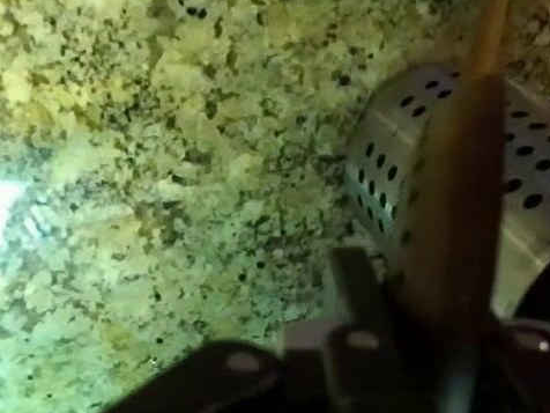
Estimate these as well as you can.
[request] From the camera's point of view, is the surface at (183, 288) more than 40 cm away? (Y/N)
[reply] Y
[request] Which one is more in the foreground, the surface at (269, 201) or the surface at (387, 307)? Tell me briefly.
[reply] The nearer one is the surface at (387, 307).
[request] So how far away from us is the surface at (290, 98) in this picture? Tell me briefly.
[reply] It's about 46.1 cm away.
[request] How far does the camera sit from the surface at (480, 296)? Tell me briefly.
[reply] Somewhere near 13.5 cm.
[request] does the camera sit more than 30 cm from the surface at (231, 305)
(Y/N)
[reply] Y
